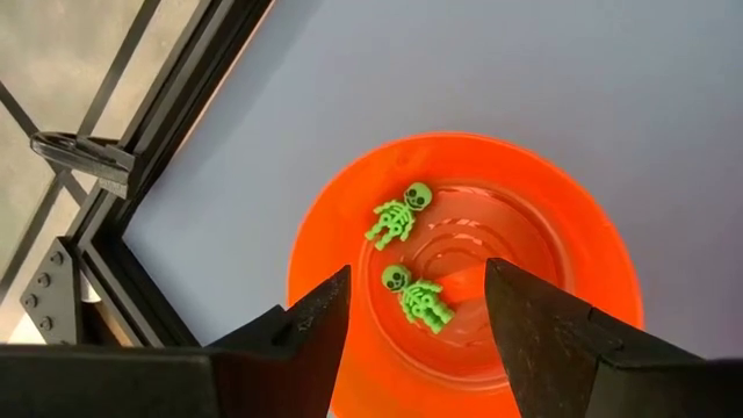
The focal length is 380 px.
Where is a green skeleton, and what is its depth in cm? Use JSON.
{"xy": [396, 213], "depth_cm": 16.3}
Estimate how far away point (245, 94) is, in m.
0.21
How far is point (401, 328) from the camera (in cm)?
17.7
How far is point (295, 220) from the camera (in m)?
0.20
